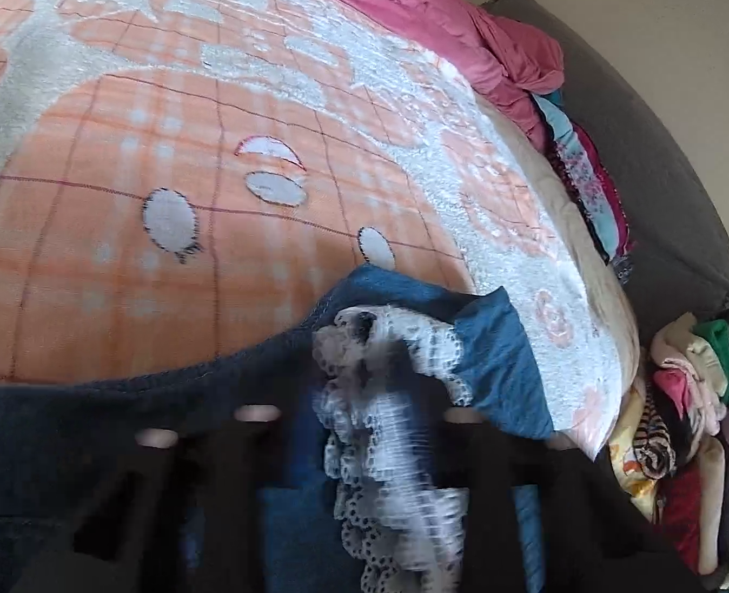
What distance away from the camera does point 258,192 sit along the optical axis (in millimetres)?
152

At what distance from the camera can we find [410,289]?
0.157m

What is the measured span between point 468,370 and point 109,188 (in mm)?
178

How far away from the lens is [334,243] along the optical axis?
171 millimetres

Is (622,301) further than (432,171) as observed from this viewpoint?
Yes

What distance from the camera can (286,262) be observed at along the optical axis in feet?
0.484

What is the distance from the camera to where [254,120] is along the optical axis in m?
0.170

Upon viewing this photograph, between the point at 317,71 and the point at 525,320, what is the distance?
28.9 cm

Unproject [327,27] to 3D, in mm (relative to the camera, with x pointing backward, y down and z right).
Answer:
(-312, -331, -44)

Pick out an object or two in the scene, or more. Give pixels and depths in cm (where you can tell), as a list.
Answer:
- lace hem (387,441)
- denim pants (495,360)
- grey cushion (657,171)
- orange-and-white blanket (198,144): 13.8 cm

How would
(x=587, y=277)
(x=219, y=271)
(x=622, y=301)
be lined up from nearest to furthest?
1. (x=219, y=271)
2. (x=587, y=277)
3. (x=622, y=301)

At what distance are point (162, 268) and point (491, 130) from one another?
61.8 centimetres

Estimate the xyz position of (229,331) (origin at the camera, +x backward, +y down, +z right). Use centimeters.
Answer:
(-11.7, 1.4, -5.0)

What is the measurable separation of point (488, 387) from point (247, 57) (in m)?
0.273

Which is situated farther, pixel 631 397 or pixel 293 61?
pixel 631 397

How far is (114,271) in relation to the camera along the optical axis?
0.309 feet

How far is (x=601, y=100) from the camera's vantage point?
3.444 ft

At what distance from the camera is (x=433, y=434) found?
7.5 centimetres
